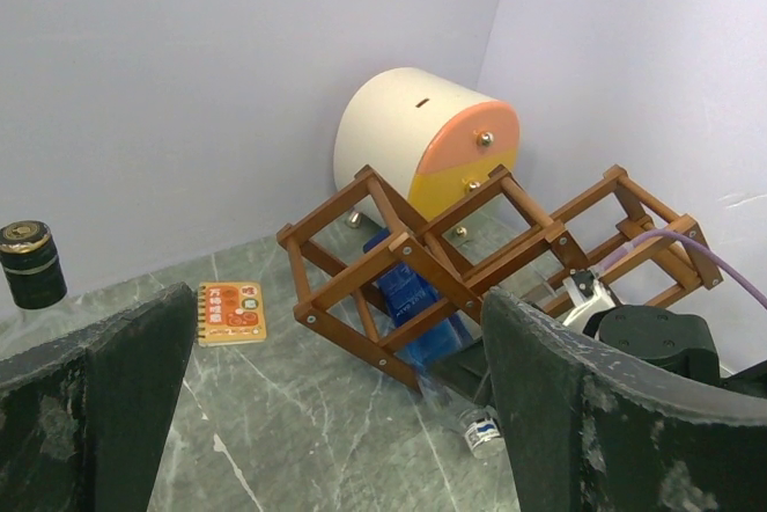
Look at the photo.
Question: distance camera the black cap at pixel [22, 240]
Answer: approx. 28.0 centimetres

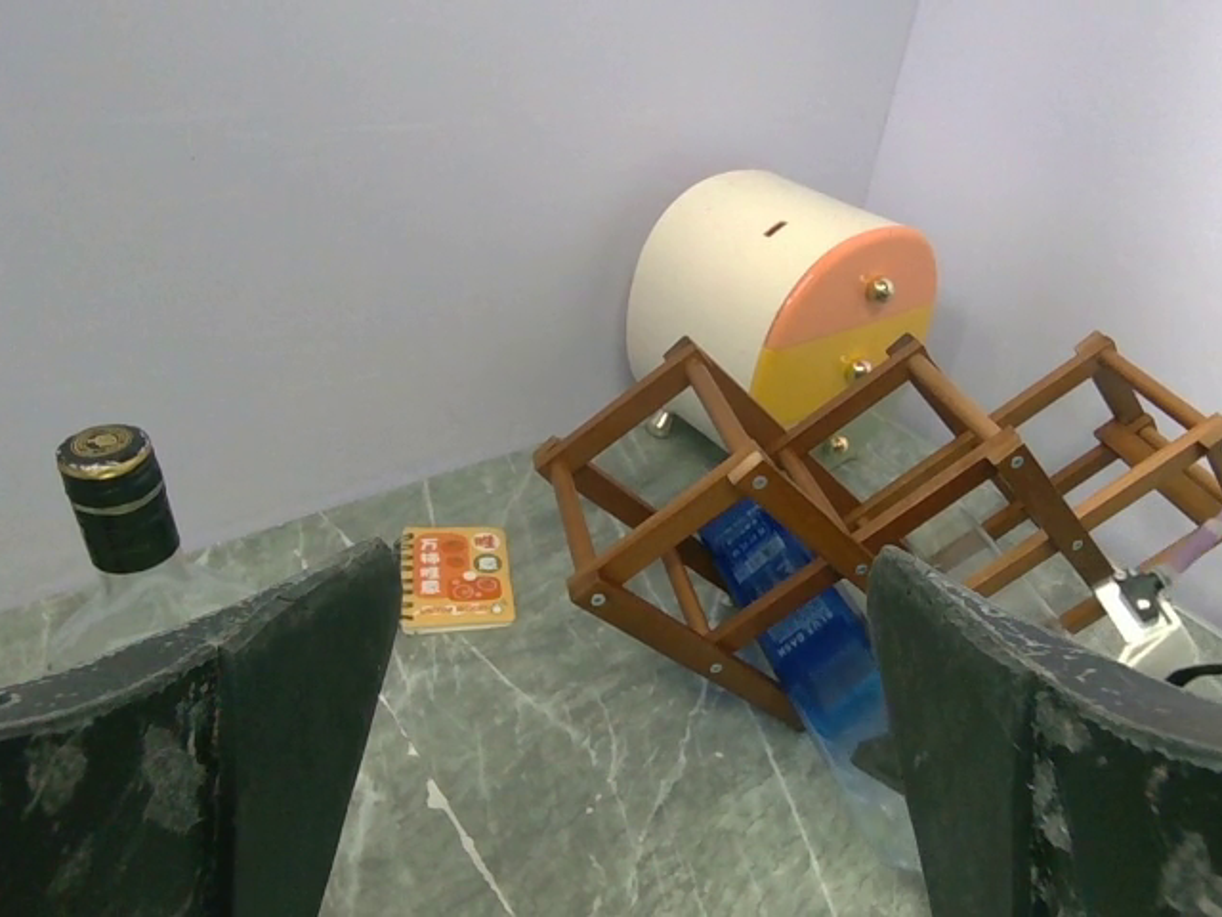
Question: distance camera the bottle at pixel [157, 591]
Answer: approx. 30.5 centimetres

